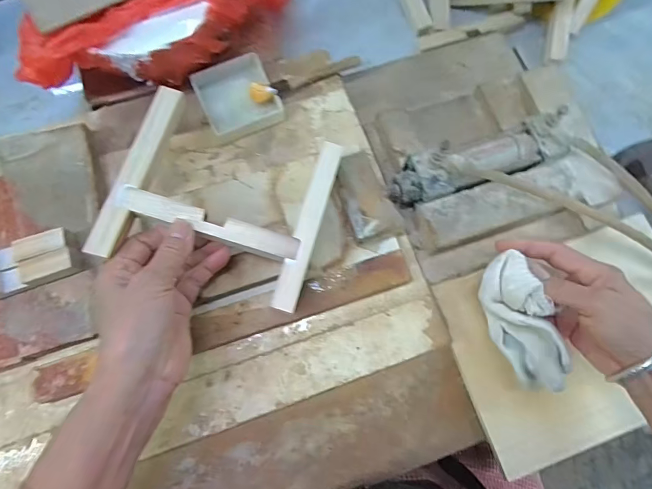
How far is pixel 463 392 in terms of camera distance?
0.346 meters

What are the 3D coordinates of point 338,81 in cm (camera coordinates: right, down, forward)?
(1.4, -17.3, 40.8)

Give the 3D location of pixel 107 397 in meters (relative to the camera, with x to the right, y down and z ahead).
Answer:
(-0.129, 0.090, 0.227)

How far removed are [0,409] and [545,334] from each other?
0.448 m

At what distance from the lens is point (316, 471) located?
12.94 inches

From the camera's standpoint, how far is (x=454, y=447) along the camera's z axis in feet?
1.107

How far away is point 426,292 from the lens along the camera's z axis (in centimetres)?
34.8

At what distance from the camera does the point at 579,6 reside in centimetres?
45.2

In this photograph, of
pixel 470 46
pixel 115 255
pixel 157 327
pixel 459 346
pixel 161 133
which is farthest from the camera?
pixel 470 46

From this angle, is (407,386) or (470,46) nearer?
(407,386)

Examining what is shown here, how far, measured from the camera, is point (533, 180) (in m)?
0.356

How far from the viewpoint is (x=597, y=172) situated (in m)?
0.358

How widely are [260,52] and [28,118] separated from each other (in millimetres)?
275

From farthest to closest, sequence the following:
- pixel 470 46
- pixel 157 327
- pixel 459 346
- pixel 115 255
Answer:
pixel 470 46
pixel 459 346
pixel 115 255
pixel 157 327

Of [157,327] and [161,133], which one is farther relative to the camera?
[161,133]

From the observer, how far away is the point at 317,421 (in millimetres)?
341

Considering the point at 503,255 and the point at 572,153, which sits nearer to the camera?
the point at 503,255

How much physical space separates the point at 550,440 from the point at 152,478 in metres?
0.343

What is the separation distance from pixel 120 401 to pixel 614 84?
0.590 metres

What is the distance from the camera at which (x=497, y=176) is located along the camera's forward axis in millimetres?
337

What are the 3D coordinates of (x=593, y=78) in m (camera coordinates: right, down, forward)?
(0.318, -0.196, 0.456)

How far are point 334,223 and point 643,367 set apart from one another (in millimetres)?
256

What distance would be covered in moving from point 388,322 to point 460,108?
24.2 centimetres
